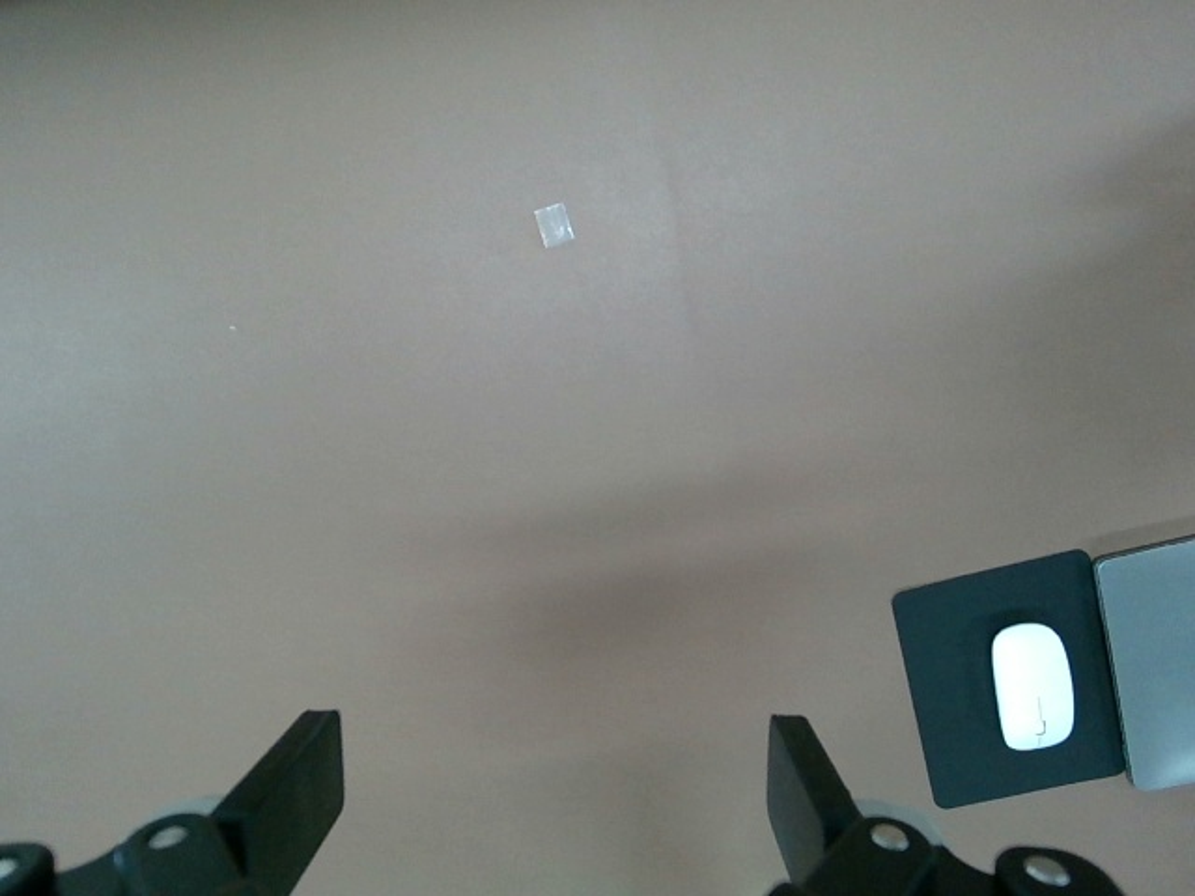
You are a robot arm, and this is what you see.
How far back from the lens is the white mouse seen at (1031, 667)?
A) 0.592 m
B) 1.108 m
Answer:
A)
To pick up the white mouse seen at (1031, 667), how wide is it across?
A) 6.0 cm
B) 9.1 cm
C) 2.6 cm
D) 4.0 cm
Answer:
A)
